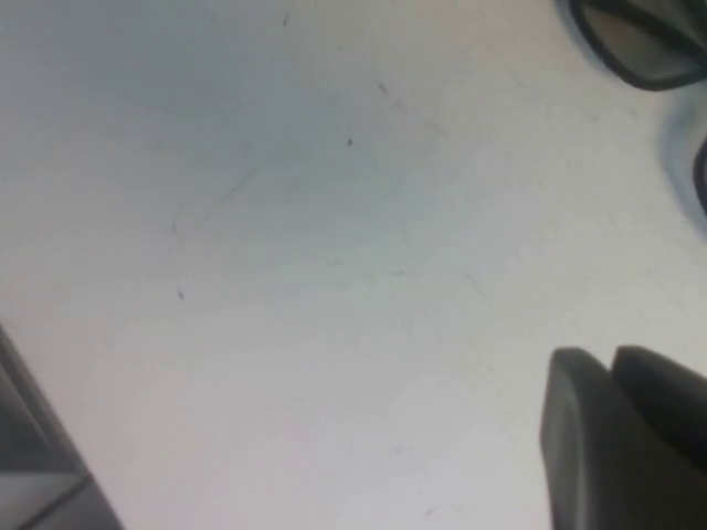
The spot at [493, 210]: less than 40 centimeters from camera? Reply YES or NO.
YES

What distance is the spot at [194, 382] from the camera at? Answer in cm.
28.1

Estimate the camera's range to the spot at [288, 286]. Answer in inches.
11.0

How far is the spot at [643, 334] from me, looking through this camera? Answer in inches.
10.3

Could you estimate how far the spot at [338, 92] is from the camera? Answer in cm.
28.1

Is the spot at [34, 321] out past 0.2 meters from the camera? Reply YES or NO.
YES

